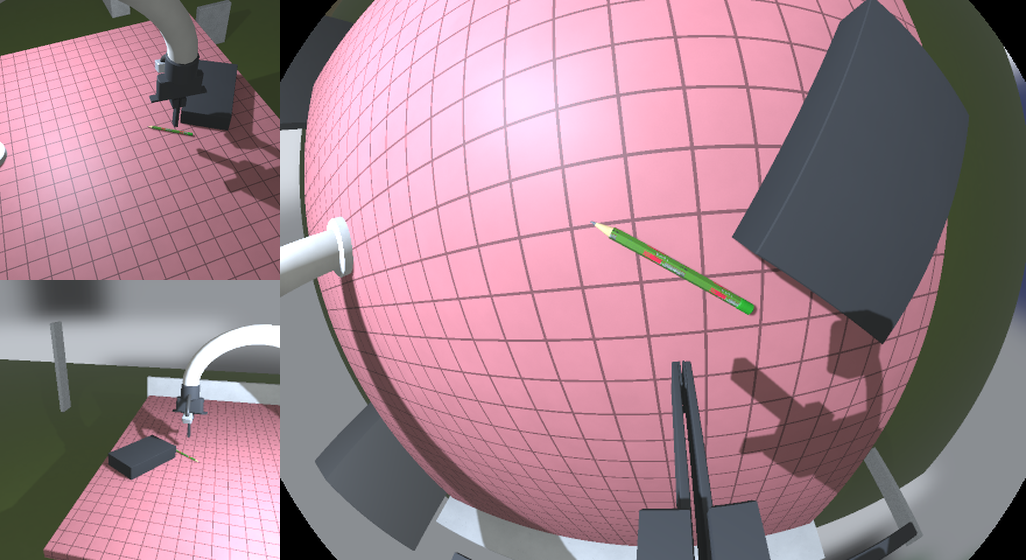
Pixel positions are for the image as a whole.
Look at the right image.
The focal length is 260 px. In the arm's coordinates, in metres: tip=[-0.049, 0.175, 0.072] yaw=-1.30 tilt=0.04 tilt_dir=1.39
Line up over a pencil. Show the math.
Pencil: at (675, 267)
Where the gripper would land: (676, 315)
Error right in the image ≈ -0.001 m
Error up in the image ≈ 0.039 m
Image right, in the arm's axes = (cos(yaw), sin(yaw)) = (cos(-1.30), sin(-1.30)) = (0.267, -0.964)
Image up, in the arm's axes = (-sin(yaw), cos(yaw)) = (0.964, 0.267)
Move = error right × image right + error up × image up = -0.001 × (0.267, -0.964) + 0.039 × (0.964, 0.267) = (0.037, 0.011) m
Goal = tip + move = (-0.049, 0.175) + (0.037, 0.011) = (-0.012, 0.186) m
Distance to move = √(0.037² + 0.011²) = 0.039 m
Lined up to begin with (within 0.02 m)? 0.039 ≥ 0.02, so no
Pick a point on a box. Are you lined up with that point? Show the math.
Box: at (863, 175)
Where the gripper would land: (676, 315)
Error right in the image ≈ 0.103 m
Error up in the image ≈ 0.104 m
Image right, in the arm's axes = (cos(yaw), sin(yaw)) = (cos(-1.30), sin(-1.30)) = (0.267, -0.964)
Image up, in the arm's axes = (-sin(yaw), cos(yaw)) = (0.964, 0.267)
Move = error right × image right + error up × image up = 0.103 × (0.267, -0.964) + 0.104 × (0.964, 0.267) = (0.128, -0.072) m
Goal = tip + move = (-0.049, 0.175) + (0.128, -0.072) = (0.079, 0.103) m
Distance to move = √(0.128² + (-0.072)²) = 0.147 m
Lined up (within 0.02 m)? 0.147 ≥ 0.02, so no
